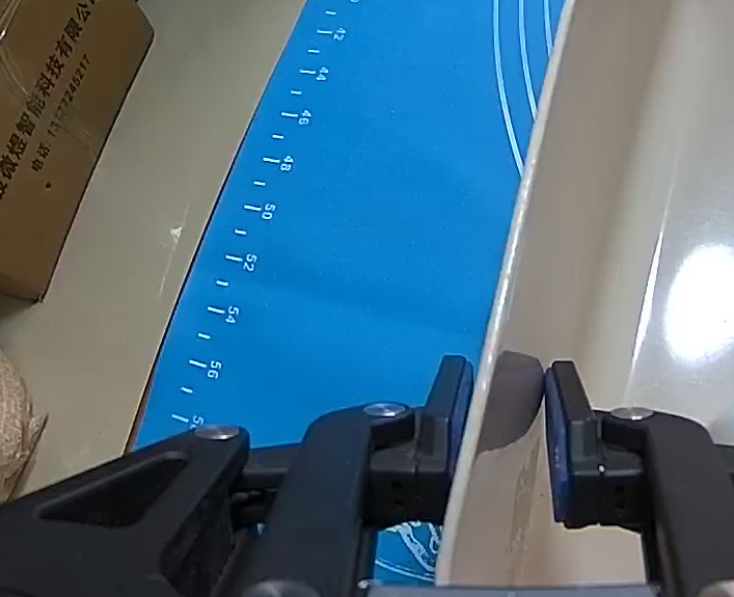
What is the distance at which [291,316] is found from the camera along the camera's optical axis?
0.262m

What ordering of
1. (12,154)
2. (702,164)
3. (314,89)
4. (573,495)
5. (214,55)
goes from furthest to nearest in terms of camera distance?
(214,55)
(12,154)
(314,89)
(702,164)
(573,495)

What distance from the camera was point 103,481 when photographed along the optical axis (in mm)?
81

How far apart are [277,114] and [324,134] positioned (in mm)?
23

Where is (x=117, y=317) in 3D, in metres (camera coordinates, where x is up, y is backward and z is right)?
(-0.026, -0.822, -0.274)

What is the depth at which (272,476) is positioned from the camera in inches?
3.59

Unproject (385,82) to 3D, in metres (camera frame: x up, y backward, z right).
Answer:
(0.081, -0.286, 0.006)

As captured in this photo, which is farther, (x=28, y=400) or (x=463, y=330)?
(x=28, y=400)

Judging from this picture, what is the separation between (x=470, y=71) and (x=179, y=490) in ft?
0.759

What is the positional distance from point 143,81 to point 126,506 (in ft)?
3.076

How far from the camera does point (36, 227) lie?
0.827 metres

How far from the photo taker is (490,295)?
248 millimetres

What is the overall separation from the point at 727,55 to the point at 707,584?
0.240 m

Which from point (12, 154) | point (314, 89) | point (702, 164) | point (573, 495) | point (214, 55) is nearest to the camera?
point (573, 495)

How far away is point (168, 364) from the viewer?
0.268 meters

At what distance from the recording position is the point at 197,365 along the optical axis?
26.5 cm

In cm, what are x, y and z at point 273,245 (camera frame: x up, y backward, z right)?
(1.8, -27.3, -3.3)

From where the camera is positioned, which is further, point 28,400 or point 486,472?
point 28,400

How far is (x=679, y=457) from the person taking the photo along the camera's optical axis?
0.084 metres

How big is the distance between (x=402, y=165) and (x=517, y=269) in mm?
162

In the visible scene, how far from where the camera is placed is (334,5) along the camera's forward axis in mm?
307

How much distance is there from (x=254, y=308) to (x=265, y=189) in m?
0.046

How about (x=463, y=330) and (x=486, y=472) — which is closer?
(x=486, y=472)
